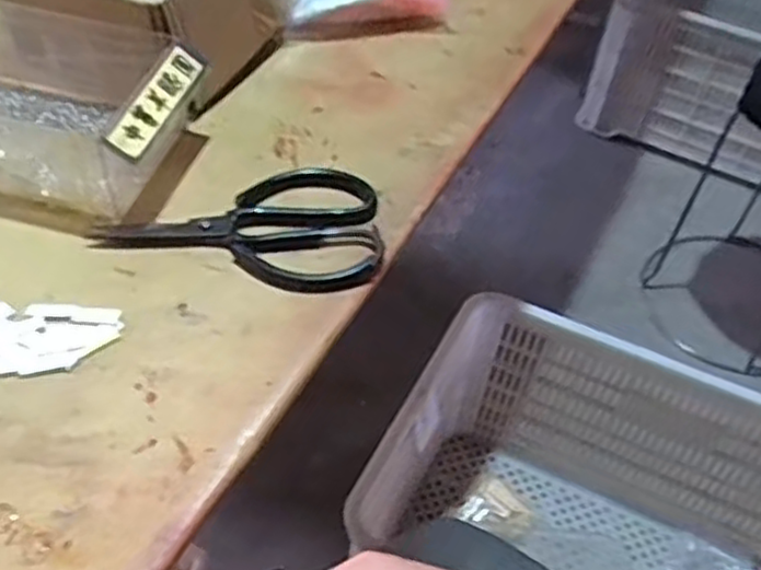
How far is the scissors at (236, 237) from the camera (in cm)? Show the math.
Opposite edges: (93, 245), (378, 204)
True size across the view: about 19.0 cm
Apparent size = sqrt((378 - 93)^2 + (245 - 204)^2) = 288 px
Focal length: about 800 px
Depth = focal length * true size / apparent size = 800 * 19.0 / 288 = 52.8 cm
